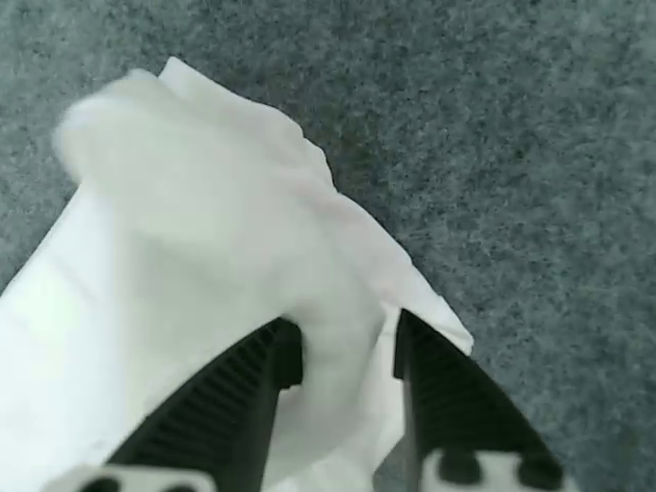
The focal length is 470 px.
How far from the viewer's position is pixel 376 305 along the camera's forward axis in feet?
0.501

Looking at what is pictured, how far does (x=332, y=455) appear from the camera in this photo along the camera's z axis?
15.5cm

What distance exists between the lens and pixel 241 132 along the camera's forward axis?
156 millimetres

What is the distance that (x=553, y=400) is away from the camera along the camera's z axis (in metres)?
0.168

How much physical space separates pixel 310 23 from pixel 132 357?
5.31 inches

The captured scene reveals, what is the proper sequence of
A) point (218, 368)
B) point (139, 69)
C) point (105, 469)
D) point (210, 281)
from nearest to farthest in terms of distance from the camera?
1. point (105, 469)
2. point (218, 368)
3. point (210, 281)
4. point (139, 69)

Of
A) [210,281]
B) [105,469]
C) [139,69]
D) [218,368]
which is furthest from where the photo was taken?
[139,69]

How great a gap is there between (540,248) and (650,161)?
5.0cm

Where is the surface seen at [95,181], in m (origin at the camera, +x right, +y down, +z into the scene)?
(-0.078, -0.022, 0.157)

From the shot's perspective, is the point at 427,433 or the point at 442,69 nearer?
the point at 427,433

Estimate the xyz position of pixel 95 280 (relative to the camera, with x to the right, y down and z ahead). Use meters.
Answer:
(-0.079, 0.012, 0.161)

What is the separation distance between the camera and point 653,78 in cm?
16.8

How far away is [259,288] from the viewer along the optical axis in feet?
0.489

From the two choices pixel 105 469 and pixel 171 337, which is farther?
pixel 171 337

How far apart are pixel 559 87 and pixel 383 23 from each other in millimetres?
68

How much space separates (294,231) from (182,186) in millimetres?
39

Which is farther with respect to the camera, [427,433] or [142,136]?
[142,136]

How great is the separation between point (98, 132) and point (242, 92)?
0.052 meters

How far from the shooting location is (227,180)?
0.150m

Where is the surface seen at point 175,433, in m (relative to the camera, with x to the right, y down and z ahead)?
(-0.028, 0.035, 0.087)

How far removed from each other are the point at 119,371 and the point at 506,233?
0.477ft

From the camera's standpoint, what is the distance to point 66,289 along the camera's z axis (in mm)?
162

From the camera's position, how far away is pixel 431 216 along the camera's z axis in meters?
0.171
